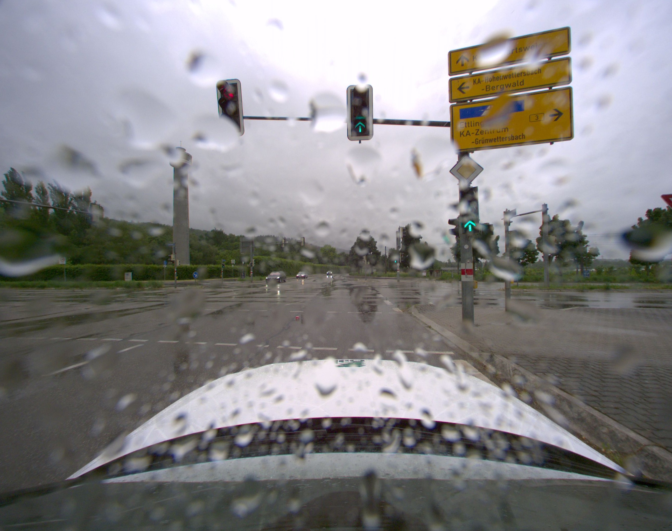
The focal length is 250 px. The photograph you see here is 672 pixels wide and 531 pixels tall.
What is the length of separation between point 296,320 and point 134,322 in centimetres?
493

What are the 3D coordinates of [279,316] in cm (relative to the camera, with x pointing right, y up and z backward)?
(-197, -167, -804)

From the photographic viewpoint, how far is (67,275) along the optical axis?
38496 mm

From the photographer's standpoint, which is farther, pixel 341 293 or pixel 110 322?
pixel 341 293

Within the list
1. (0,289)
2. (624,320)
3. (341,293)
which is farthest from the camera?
(0,289)

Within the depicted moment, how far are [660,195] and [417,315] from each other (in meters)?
6.15

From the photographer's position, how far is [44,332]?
6.65 m

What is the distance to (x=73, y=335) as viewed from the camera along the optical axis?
626 centimetres

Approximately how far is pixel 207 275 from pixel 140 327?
44320 mm

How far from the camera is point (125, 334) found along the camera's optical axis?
20.3 feet

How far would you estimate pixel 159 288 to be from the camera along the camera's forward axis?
24839 mm

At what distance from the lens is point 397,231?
30.6 meters

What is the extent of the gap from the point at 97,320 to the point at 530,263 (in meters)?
60.7

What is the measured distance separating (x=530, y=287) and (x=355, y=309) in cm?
1347

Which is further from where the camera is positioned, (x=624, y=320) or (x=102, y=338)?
(x=624, y=320)

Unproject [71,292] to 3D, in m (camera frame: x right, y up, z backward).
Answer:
(-27.45, -2.85, -25.64)

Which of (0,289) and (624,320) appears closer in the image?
(624,320)

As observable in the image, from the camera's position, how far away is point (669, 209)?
5614 mm

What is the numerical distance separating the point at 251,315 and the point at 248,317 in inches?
13.1

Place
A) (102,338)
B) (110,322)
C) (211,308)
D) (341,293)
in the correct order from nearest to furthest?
(102,338), (110,322), (211,308), (341,293)

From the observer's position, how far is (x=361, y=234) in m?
53.8

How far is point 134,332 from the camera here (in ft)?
20.9

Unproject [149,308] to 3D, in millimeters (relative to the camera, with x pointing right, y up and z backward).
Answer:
(-8116, -1843, -10659)
